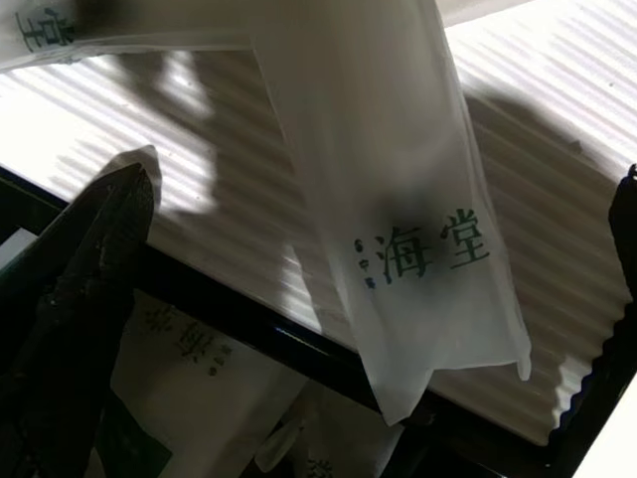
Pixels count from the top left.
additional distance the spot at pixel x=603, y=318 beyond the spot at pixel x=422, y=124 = 31 mm.
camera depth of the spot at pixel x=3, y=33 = 127 mm.
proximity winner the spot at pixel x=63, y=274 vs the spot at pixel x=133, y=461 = The spot at pixel x=63, y=274.
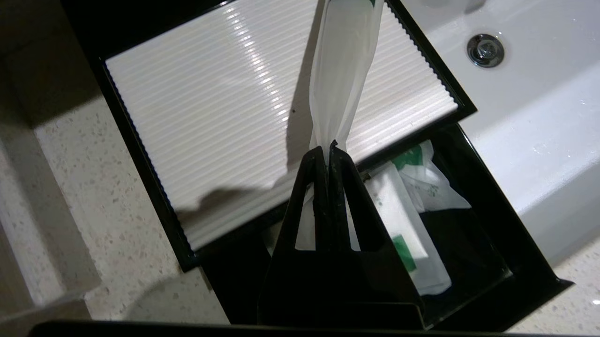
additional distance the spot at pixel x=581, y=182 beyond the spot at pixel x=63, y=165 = 137 mm.
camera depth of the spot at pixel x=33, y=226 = 210 mm.
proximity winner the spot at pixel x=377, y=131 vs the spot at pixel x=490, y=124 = The spot at pixel x=377, y=131.
